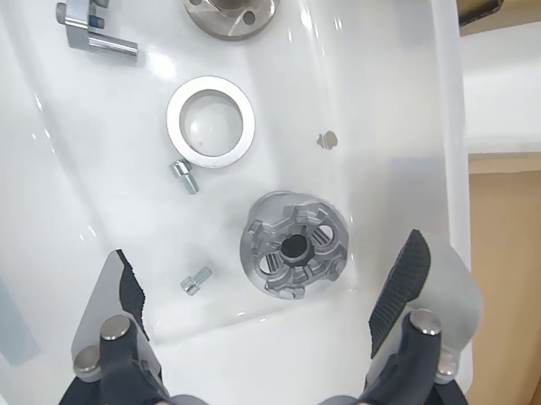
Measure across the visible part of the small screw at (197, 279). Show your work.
Actual size ≈ 2.6 cm
Edges: (184, 291), (210, 268)
Size in pixels = √((210 - 184)² + (291 - 268)²) = 35 px
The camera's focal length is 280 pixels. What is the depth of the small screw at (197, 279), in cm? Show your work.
Distance = focal length × actual size / size in pixels = 280 × 2.6 / 35 = 20.8 cm
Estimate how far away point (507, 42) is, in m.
0.188
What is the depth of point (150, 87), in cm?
16.7
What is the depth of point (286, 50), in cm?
17.1
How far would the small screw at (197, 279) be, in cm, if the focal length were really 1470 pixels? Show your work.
Distance = focal length × actual size / size in pixels = 1470 × 2.6 / 35 = 109.2 cm
